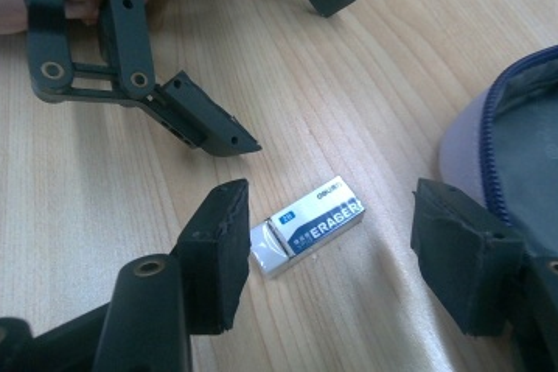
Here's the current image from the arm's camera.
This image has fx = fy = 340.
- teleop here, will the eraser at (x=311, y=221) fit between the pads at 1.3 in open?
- yes
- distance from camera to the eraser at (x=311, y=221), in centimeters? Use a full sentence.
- Along the camera's viewing axis, the eraser at (x=311, y=221) is 12.2 cm out.
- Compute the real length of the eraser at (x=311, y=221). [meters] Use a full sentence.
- The longest measurement of the eraser at (x=311, y=221) is around 0.042 m.
